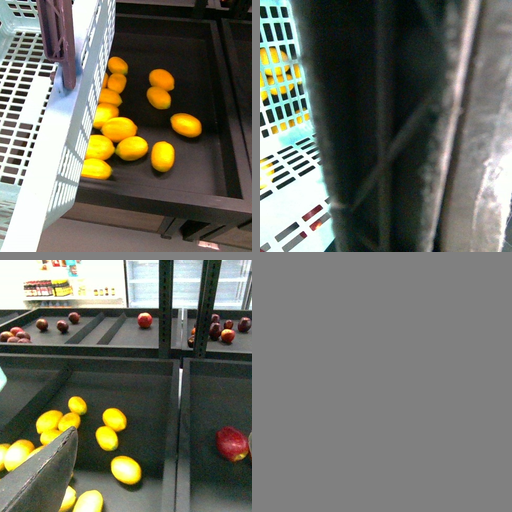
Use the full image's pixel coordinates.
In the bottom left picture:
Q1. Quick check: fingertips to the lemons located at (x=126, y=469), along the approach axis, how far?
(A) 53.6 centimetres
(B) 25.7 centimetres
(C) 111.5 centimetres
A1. B

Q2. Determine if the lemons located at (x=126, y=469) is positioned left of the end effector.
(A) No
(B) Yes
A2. B

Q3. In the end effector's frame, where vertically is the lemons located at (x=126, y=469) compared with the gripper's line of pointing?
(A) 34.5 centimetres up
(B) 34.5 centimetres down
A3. B

